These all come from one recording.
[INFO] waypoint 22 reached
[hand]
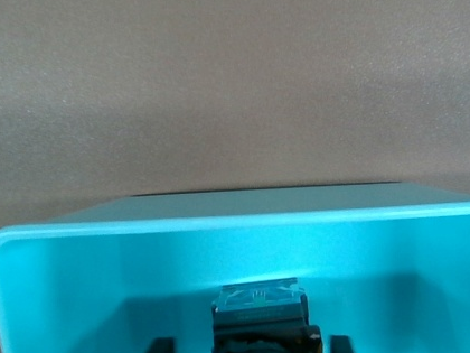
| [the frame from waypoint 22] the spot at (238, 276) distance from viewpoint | 7.2 inches |
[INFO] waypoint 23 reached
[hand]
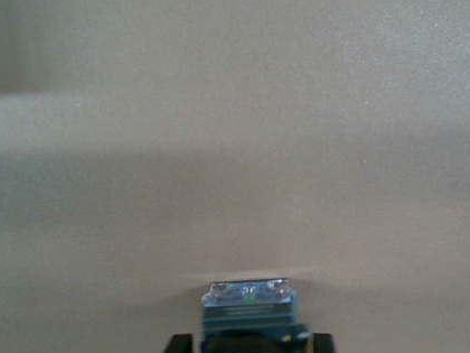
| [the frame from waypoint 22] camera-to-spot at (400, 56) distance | 6.5 inches |
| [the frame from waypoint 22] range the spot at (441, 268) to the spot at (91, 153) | 5.6 inches |
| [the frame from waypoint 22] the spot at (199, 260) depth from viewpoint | 7.2 inches |
